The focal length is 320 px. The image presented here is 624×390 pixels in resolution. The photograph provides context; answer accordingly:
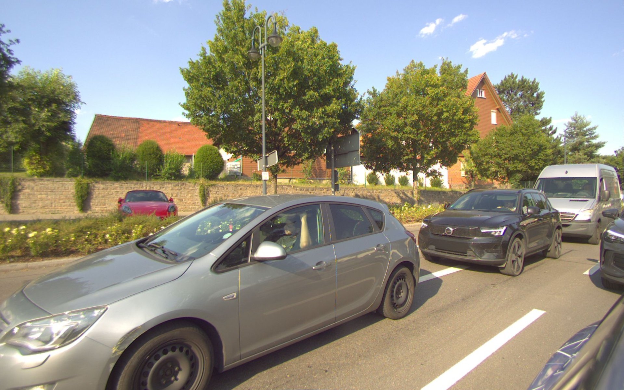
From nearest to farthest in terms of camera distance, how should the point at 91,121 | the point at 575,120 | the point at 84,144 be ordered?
the point at 84,144 → the point at 91,121 → the point at 575,120

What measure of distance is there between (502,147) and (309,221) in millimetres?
24568

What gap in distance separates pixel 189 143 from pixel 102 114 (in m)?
11.7

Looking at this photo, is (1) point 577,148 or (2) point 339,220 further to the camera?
(1) point 577,148

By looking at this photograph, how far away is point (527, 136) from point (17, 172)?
33195 millimetres

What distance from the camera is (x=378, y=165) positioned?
19.3m

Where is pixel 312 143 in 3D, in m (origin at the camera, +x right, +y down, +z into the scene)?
(0.17, -1.87, 13.20)

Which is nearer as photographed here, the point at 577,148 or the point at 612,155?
the point at 612,155

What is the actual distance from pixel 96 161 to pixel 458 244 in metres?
21.1

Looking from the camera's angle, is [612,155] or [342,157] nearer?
[342,157]

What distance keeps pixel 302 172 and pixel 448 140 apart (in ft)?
42.4

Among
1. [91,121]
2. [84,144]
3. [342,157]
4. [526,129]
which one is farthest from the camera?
[91,121]

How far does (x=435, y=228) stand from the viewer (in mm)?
6442

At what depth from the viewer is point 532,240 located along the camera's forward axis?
654 centimetres

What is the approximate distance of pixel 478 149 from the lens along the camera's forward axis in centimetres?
2469

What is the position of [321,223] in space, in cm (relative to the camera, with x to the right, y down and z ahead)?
(14, 32, 336)

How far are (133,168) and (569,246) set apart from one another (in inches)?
880

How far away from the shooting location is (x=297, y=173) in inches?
1095

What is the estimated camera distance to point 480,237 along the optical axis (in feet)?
19.3

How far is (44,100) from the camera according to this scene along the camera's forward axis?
1809cm

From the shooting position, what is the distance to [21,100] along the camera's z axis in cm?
1664

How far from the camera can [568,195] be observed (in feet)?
34.3

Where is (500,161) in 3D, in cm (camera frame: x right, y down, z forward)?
(1389, -209, 2332)
